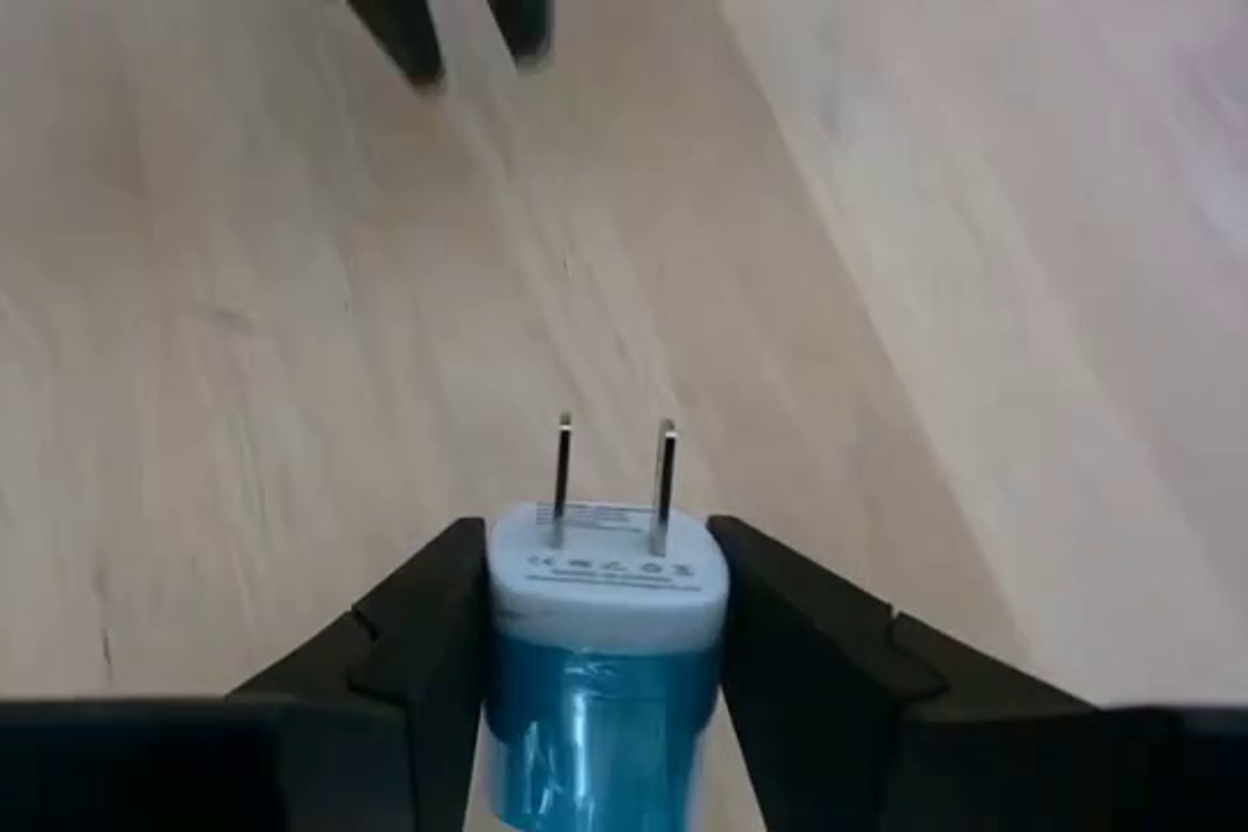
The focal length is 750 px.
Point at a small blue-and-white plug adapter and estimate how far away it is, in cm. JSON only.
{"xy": [606, 569], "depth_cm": 8.9}
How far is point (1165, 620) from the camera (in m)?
0.149
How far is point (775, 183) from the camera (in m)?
0.168
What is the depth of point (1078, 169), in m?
0.176
